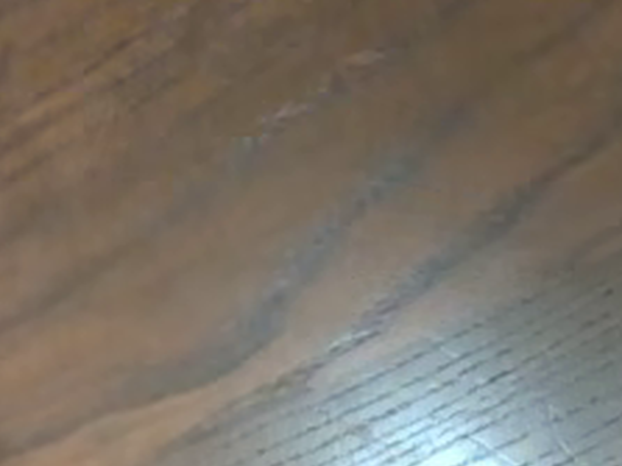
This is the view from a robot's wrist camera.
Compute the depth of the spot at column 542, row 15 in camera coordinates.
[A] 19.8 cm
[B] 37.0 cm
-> [A] 19.8 cm
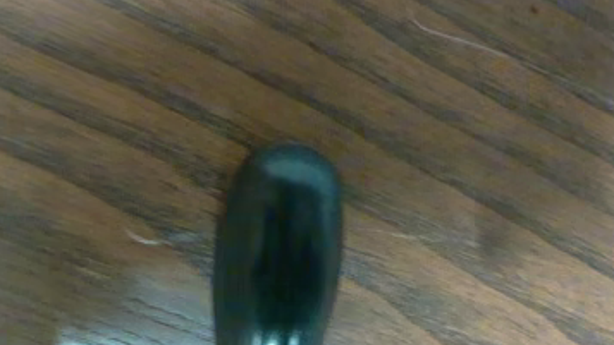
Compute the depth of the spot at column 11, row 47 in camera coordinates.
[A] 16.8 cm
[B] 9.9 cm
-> [B] 9.9 cm
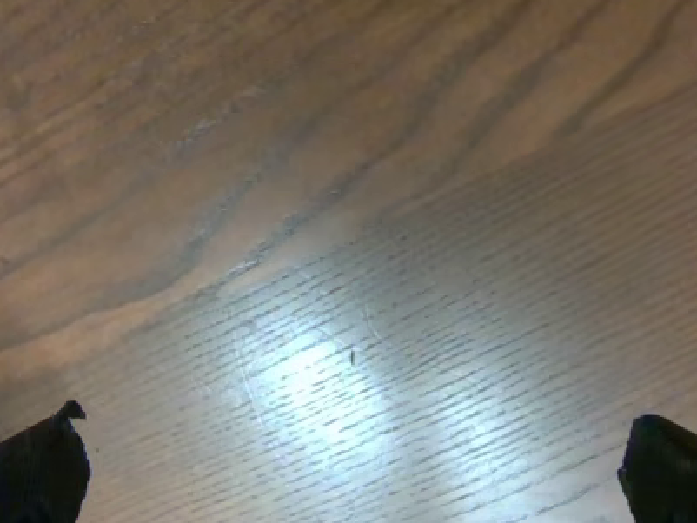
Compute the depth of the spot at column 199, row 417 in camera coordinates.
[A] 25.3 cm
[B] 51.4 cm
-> [A] 25.3 cm
